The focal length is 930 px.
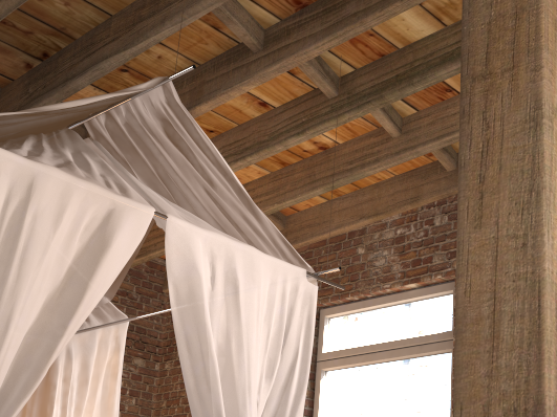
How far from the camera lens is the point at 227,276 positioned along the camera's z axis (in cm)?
387

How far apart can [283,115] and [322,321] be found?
5.77 ft

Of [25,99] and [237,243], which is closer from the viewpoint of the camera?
[237,243]

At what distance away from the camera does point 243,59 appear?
511cm

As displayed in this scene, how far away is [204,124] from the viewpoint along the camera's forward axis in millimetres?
6003

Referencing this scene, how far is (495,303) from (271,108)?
353cm

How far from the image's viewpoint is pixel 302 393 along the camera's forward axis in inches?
155

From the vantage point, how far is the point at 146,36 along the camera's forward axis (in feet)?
15.5

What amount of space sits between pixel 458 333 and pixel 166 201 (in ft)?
6.37

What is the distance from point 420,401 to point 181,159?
2.61 metres

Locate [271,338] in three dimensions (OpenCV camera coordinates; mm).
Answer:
(-30, 565, 4003)

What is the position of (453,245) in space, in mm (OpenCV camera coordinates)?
(1144, 239, 5981)

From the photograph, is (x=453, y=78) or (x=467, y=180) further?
(x=453, y=78)

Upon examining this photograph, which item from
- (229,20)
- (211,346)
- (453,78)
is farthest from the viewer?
(453,78)

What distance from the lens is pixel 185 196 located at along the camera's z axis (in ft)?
14.1

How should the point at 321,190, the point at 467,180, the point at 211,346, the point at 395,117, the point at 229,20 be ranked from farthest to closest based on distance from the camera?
the point at 321,190, the point at 395,117, the point at 229,20, the point at 211,346, the point at 467,180

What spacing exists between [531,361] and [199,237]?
5.98ft

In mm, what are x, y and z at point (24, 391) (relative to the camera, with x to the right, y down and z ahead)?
(-829, 605, 3112)

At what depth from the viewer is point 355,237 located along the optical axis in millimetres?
6677

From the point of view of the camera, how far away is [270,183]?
653 cm

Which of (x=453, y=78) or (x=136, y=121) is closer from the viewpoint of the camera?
(x=136, y=121)

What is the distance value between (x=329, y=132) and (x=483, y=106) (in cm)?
335

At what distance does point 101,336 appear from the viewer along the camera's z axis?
540cm
